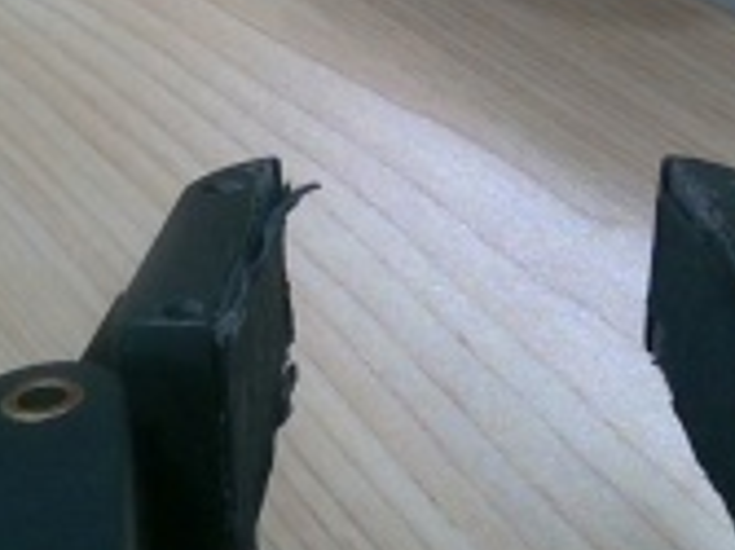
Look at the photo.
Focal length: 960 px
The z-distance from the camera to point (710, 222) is 8.8 centimeters.
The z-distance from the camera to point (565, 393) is 16.5 centimeters.
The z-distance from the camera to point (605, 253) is 17.2 centimeters.
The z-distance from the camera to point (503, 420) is 16.6 centimeters.
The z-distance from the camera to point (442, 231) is 18.2 centimeters.
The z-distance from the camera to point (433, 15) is 20.2 centimeters.
